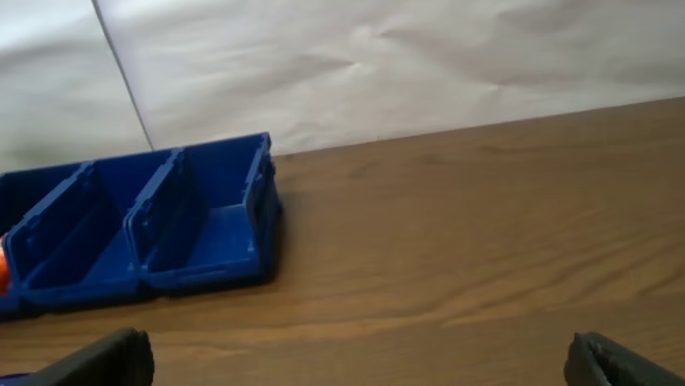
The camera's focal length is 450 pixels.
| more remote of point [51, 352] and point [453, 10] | point [453, 10] |
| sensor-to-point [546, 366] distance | 27.4 cm |
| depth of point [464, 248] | 38.9 cm |
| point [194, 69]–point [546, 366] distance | 49.5 cm |
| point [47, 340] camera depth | 37.5 cm |
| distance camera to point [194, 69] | 56.0 cm |
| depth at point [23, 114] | 59.1 cm |
